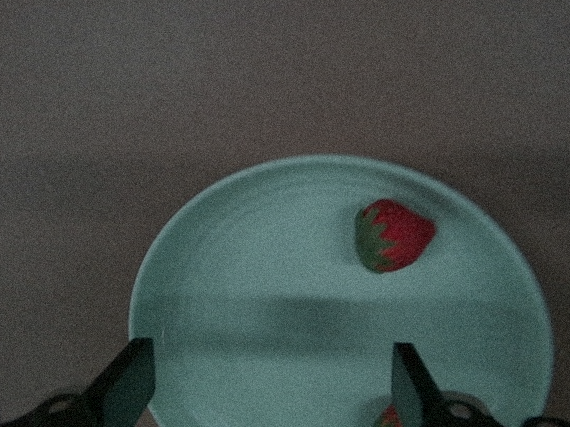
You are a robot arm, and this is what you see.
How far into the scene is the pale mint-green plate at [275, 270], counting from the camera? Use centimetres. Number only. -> 21.0
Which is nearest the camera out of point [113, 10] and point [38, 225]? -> point [113, 10]
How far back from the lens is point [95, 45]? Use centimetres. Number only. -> 20.0
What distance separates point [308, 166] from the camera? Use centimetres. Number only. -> 17.5
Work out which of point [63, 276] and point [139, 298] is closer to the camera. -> point [139, 298]
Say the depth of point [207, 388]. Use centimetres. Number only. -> 23.1
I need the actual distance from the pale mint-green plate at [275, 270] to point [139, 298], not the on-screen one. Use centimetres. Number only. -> 6.8
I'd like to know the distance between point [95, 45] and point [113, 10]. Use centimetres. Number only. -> 1.9
